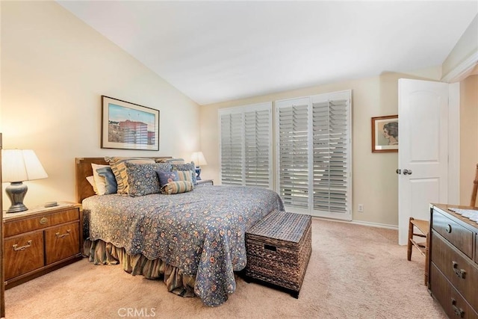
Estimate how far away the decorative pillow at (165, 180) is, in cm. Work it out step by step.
Opposite edges: (158, 179), (178, 179)
Actual span ≈ 25.8 cm
Apparent span = 178 - 158 = 20 px
Focal length ≈ 200 px
Depth = focal length · actual span / apparent span = 200 · 25.8 / 20 = 258.0 cm
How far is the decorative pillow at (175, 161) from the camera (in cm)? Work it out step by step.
Opposite edges: (166, 161), (184, 161)
Actual span ≈ 30.9 cm
Apparent span = 184 - 166 = 18 px
Depth = focal length · actual span / apparent span = 200 · 30.9 / 18 = 343.3 cm
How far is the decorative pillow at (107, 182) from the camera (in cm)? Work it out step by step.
Opposite edges: (103, 166), (112, 194)
Actual span ≈ 36.1 cm
Apparent span = √((112 - 103)² + (194 - 166)²) = 29 px
Depth = focal length · actual span / apparent span = 200 · 36.1 / 29 = 249.0 cm
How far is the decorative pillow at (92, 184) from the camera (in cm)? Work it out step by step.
Opposite edges: (90, 175), (96, 194)
Actual span ≈ 25.0 cm
Apparent span = √((96 - 90)² + (194 - 175)²) = 20 px
Depth = focal length · actual span / apparent span = 200 · 25.0 / 20 = 250.0 cm
